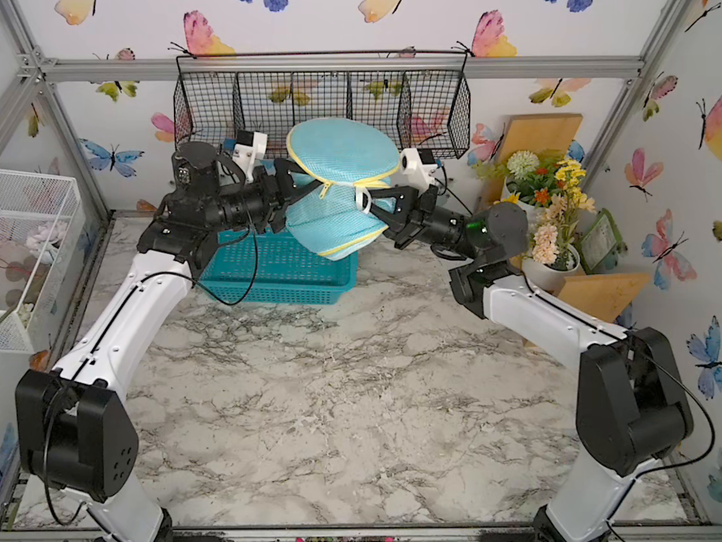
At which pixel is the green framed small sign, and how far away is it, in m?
(603, 237), 1.126 m
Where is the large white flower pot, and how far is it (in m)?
(537, 171), 0.994 m
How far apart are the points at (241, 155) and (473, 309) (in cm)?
40.2
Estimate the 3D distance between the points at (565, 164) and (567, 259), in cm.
20.5
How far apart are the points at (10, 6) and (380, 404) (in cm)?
97.5
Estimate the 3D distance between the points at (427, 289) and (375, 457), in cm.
39.5
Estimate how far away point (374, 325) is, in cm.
102.9
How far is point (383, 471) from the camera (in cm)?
84.6
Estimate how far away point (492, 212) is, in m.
0.620
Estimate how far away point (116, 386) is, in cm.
46.6
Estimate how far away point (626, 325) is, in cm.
105.2
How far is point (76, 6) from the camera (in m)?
0.888
